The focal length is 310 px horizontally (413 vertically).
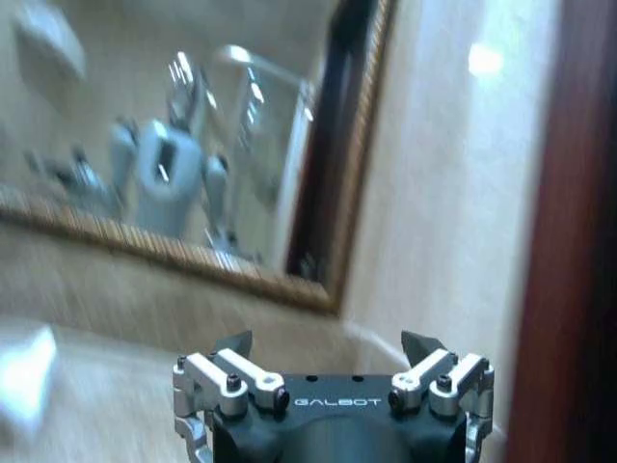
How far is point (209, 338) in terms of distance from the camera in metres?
0.641
